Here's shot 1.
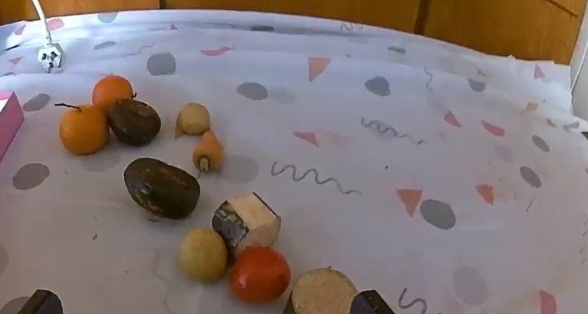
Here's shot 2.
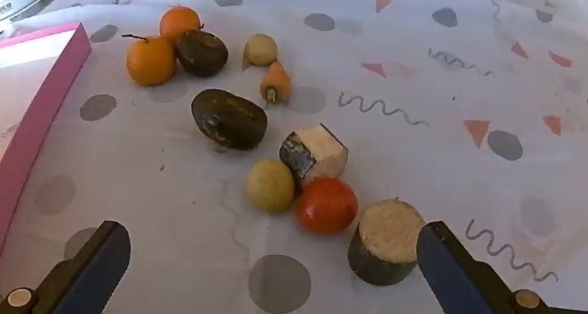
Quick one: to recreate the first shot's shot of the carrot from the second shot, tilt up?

yes

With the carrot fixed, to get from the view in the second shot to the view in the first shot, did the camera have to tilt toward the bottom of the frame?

no

